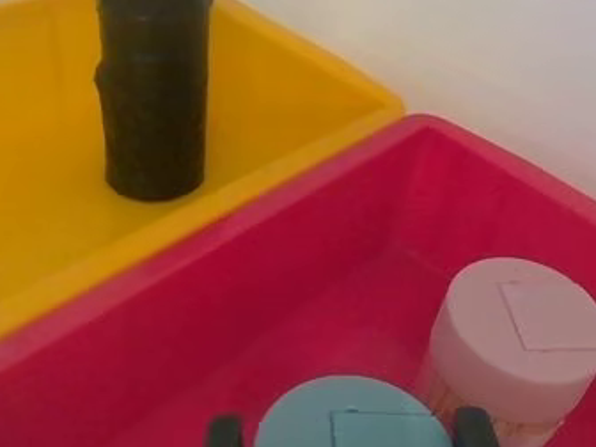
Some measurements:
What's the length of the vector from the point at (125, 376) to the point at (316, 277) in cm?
Close to 9.9 cm.
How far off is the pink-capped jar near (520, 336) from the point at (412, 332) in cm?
Roughly 10.4 cm in a straight line.
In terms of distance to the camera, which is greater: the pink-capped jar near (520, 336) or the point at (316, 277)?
The point at (316, 277) is the more distant one.
